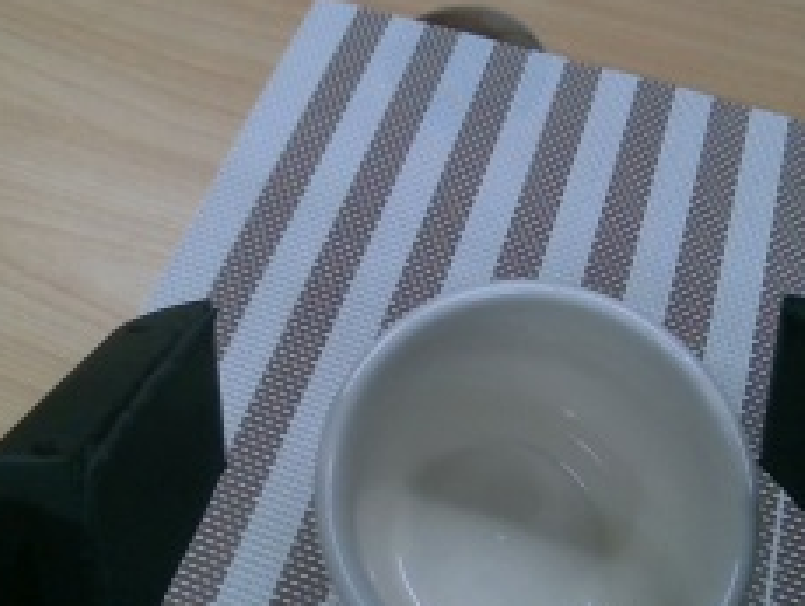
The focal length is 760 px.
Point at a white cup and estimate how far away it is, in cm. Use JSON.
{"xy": [537, 481], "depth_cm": 13.7}
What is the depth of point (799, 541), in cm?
17.2
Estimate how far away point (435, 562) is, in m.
0.14
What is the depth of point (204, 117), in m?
0.22
